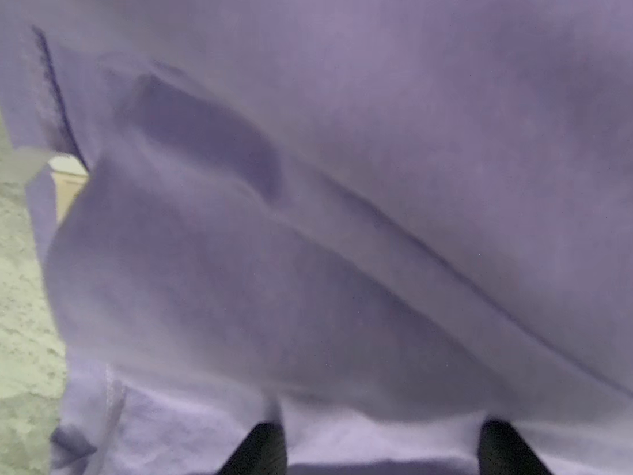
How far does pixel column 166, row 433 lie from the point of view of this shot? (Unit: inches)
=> about 5.1 inches
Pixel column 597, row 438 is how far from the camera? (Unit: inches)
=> about 3.3 inches
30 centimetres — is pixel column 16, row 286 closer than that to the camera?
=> yes
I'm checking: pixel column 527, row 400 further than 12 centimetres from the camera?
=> no
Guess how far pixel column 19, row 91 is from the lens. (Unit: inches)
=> about 4.0 inches
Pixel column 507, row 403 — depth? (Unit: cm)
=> about 8.9 centimetres
